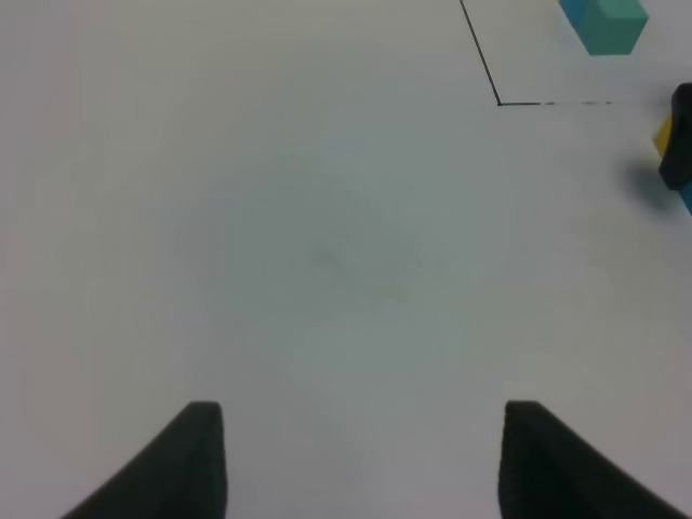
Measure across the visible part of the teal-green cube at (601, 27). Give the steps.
Real size ~ 5.6 cm
Opposite edges: (577, 27), (642, 27)
Size in pixels = 642 - 577 = 65 px
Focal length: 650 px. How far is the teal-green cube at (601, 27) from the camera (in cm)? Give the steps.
Depth = focal length * real size / size in pixels = 650 * 5.6 / 65 = 56.0 cm
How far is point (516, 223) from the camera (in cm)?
46.4
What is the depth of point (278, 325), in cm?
39.9
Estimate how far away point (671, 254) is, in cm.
45.5
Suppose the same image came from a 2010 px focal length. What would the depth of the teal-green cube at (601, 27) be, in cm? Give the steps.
Depth = focal length * real size / size in pixels = 2010 * 5.6 / 65 = 173.2 cm
